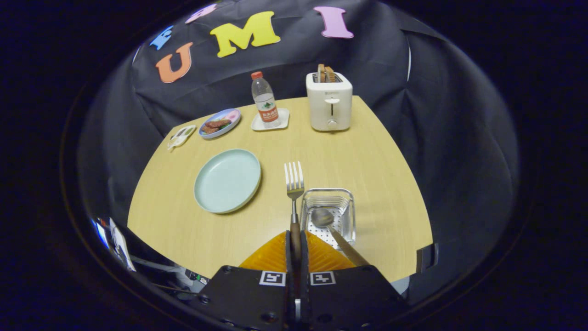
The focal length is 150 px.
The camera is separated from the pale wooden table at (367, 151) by 39 centimeters.
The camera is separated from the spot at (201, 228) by 29 centimeters.
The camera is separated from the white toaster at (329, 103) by 35 centimeters.
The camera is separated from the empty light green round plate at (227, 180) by 37 centimeters.
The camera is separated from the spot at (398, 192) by 29 centimeters.
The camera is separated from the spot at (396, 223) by 24 centimeters.
